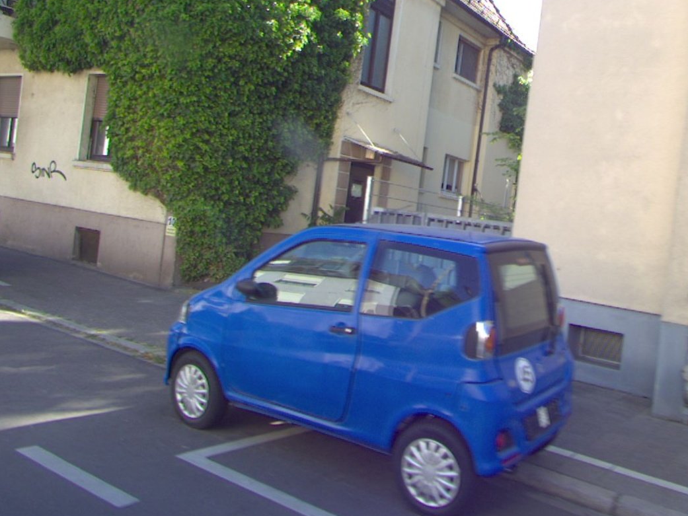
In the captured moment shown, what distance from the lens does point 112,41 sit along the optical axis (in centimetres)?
1111

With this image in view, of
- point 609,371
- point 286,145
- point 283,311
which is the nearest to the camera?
point 283,311

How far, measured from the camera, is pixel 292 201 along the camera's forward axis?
43.0 feet

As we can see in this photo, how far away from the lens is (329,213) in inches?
527

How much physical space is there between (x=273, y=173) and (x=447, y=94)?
6403 millimetres

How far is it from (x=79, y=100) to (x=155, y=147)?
2.91 metres

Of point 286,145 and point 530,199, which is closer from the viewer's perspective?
point 530,199

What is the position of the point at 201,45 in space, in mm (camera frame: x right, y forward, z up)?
(-2128, 10422, 3131)

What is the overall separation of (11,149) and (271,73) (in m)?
6.55

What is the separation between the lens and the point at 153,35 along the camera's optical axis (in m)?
10.4

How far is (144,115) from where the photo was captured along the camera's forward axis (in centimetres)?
1112

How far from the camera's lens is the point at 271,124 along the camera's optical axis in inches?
473

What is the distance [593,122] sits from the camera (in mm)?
6902

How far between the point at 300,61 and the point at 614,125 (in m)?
6.76

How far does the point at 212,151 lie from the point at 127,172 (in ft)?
5.07

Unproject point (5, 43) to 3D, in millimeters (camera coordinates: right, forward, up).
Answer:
(-6480, 13931, 4038)

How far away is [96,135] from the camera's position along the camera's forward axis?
1292 cm

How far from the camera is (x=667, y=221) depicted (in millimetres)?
6388

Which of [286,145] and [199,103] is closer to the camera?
[199,103]

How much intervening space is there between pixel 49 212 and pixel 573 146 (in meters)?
10.2

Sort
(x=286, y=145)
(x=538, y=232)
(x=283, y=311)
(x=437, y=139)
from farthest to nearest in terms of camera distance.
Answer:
(x=437, y=139)
(x=286, y=145)
(x=538, y=232)
(x=283, y=311)

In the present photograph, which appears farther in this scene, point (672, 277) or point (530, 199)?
point (530, 199)

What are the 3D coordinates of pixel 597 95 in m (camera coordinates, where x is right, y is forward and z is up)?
(2.82, 6.90, 1.76)
